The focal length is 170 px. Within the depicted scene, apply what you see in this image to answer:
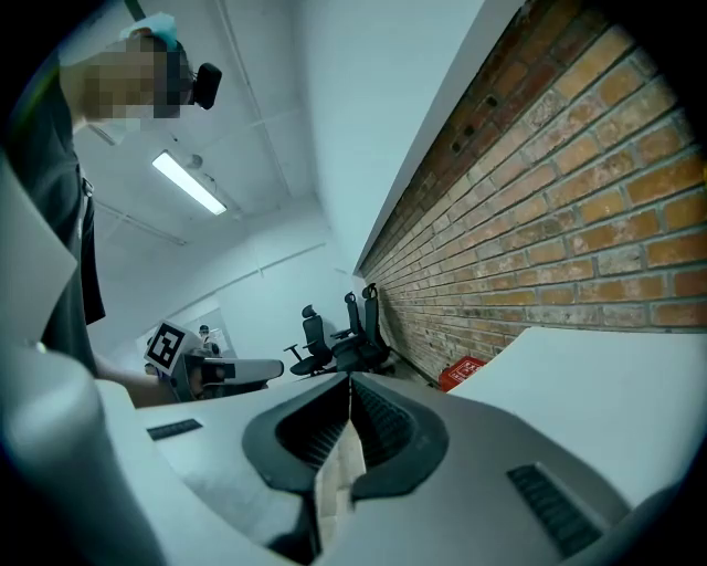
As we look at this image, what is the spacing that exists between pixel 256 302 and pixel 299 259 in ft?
3.340

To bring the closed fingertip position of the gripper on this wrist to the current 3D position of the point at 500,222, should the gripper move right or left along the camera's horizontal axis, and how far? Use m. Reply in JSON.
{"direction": "right", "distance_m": 0.445}

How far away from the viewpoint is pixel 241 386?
0.176 meters

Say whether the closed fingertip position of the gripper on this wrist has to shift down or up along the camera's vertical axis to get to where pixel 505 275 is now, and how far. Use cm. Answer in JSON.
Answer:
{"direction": "up", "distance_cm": 8.4}

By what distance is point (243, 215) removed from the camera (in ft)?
8.373

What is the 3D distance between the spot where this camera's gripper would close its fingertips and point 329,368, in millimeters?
2463

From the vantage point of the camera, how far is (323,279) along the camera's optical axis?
8.618ft

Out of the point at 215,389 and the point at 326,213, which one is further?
the point at 326,213

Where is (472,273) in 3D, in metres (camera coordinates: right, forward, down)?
(0.465, 0.577, -0.046)

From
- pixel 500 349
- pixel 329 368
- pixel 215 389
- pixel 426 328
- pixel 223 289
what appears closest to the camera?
pixel 215 389

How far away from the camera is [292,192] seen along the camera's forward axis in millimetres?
2517

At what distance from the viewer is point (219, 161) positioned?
141.5 centimetres

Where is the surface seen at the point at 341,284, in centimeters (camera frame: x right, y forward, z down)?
(-19.7, 263.9, -0.8)

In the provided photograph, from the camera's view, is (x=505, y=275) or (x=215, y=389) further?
(x=505, y=275)

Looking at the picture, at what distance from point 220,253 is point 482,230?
3.559m

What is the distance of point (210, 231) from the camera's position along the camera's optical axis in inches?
100.19

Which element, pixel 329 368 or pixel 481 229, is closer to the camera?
pixel 481 229

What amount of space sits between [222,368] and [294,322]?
8.357ft

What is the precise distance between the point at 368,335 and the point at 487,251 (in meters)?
1.605

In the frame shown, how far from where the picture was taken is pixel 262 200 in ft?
8.196

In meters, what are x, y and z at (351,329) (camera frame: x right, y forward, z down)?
(-0.037, 2.433, 0.667)

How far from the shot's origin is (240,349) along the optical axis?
242.7cm

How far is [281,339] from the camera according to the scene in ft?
8.174

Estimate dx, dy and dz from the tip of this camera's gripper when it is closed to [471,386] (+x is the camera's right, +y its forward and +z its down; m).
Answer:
(0.285, 0.207, 0.188)

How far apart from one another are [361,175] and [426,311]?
3.075ft

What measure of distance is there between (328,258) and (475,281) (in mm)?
2307

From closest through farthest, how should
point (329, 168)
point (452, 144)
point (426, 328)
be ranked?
point (452, 144)
point (426, 328)
point (329, 168)
